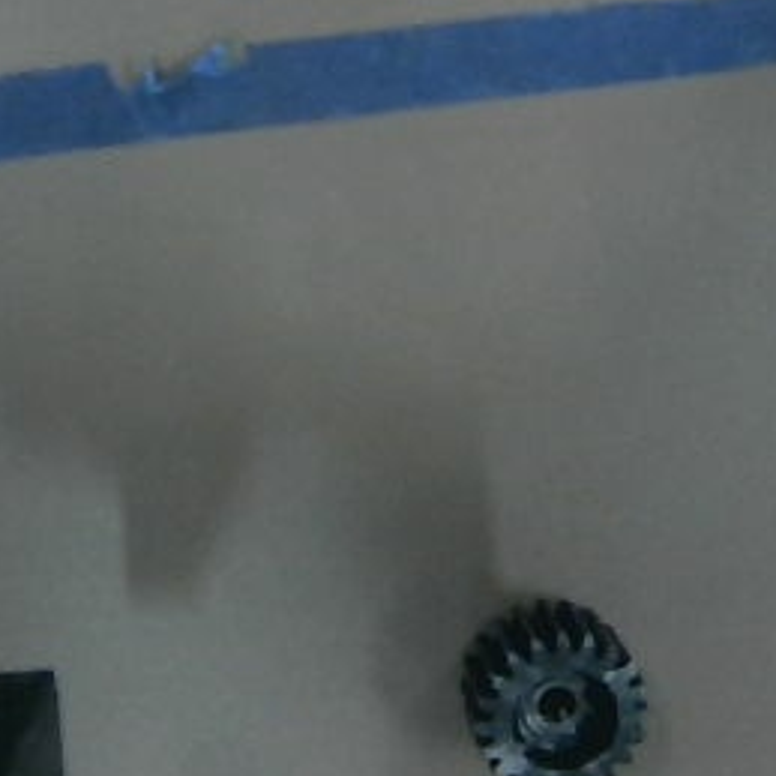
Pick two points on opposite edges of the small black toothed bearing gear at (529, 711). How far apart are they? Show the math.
Physical size ≈ 2.2 cm
Opposite edges: (475, 739), (630, 661)
Apparent size = √((630 − 475)² + (739 − 661)²) = 174 px
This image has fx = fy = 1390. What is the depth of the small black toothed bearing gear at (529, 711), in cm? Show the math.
Distance = focal length × physical size ÷ apparent size = 1390 × 2.2 ÷ 174 = 17.6 cm
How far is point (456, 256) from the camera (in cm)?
17.1
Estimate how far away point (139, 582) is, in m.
0.172
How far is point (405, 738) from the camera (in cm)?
17.9
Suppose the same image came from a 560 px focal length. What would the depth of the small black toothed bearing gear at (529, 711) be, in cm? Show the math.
Distance = focal length × physical size ÷ apparent size = 560 × 2.2 ÷ 174 = 7.1 cm
